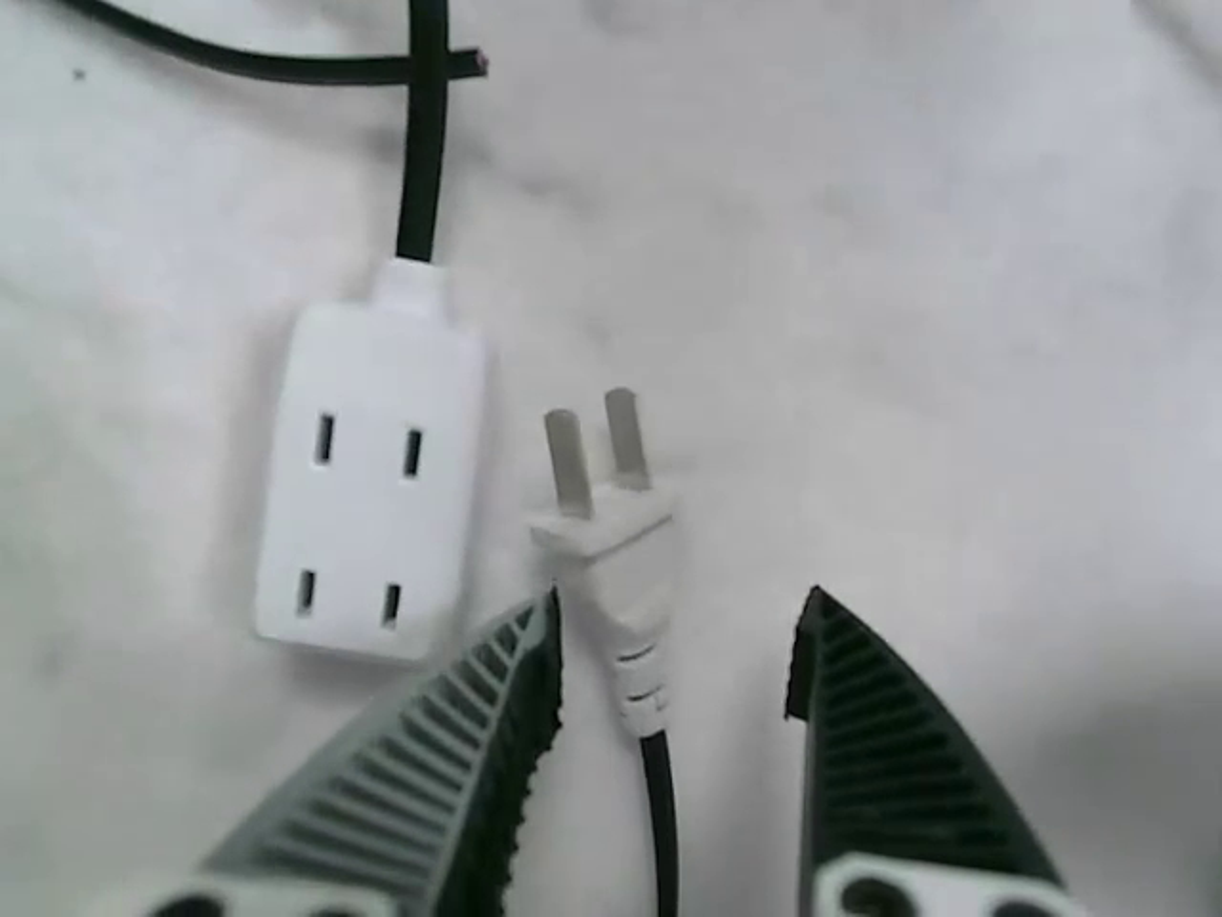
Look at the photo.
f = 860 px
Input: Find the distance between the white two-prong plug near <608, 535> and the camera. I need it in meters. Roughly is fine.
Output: 0.14 m.
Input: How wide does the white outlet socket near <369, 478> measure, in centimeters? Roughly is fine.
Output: 3 cm.
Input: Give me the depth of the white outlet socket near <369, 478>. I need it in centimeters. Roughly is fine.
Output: 14 cm.
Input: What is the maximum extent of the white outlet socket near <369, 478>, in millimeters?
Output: 63 mm.
